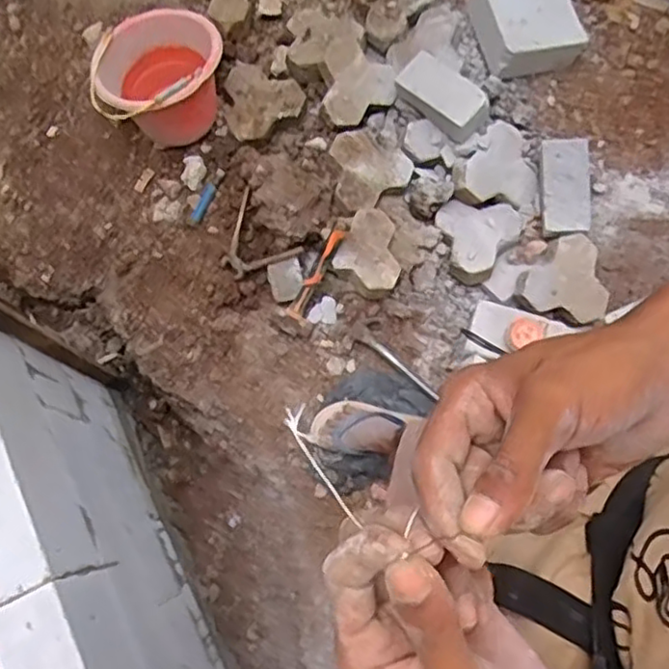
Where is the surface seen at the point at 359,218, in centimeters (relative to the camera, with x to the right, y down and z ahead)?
(5.4, -25.5, 148.5)

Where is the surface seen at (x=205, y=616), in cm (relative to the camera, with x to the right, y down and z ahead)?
(-28.7, 62.9, 150.5)

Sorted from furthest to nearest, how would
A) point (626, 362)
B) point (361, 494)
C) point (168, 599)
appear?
point (361, 494), point (168, 599), point (626, 362)

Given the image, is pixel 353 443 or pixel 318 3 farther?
pixel 318 3

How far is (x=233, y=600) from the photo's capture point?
1549 mm

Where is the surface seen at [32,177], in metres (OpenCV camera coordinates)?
(-0.747, -0.387, 1.668)

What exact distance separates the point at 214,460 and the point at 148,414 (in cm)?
21.2

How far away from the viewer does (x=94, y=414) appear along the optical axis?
56.29 inches

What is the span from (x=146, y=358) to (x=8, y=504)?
694mm

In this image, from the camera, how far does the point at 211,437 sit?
155.3 centimetres

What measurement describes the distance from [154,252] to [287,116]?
458 mm

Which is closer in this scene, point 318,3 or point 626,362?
point 626,362

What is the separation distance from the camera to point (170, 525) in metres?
1.562

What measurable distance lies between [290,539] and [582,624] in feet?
3.803

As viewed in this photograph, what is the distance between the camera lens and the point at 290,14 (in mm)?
1702

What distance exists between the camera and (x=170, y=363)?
1.545 meters

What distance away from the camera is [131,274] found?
1.591 meters

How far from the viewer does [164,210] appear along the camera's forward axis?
156.0cm

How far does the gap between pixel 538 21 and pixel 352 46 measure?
0.421 metres

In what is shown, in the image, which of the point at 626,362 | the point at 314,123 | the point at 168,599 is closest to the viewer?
the point at 626,362

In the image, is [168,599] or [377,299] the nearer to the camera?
[168,599]

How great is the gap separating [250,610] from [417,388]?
0.638 metres

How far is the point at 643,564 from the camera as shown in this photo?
1.115 feet
